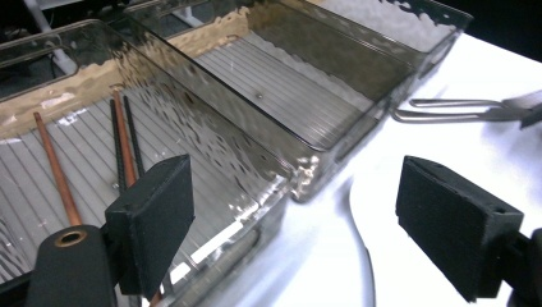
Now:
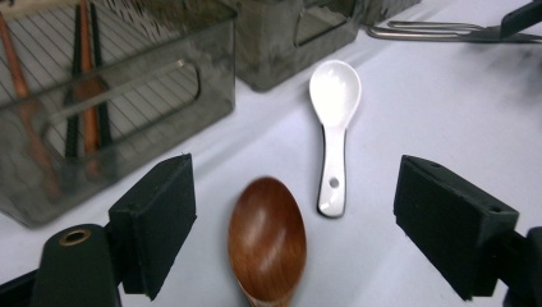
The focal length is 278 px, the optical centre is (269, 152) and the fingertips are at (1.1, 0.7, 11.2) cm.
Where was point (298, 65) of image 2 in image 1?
[335, 172]
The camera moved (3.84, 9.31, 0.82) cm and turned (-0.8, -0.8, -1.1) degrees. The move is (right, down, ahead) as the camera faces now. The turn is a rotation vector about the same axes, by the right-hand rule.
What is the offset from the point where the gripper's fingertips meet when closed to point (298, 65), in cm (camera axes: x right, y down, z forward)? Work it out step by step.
In image 1: (335, 172)
Lens distortion: small
Corrected for the turn = (335, 172) rotated by (0.8, 0.8, 1.1) degrees = (339, 169)
Shift in y = 169 - 65 = 104 px
Pixels from centre = 169 - 152 = 17 px
Depth = (focal length * move down - pixels from centre * move ahead) / shift = (278 * 9.31 - 17 * 0.82) / 104 = (2588.18 - 13.94) / 104 = 2574.24 / 104 = 24.8 cm
Right of the camera = (x - centre x) * depth / focal length = (298 - 269) * 24.8 / 278 = 2.6 cm
Down from the camera = (y - centre y) * depth / focal length = (65 - 152) * 24.8 / 278 = -7.8 cm
Offset = (right, down, depth) - fingertips = (2.6, -7.8, 24.8) - (1.1, 0.7, 11.2) = (1.5, -8.5, 13.6) cm
If I closed now, would that point be between the fingertips? no
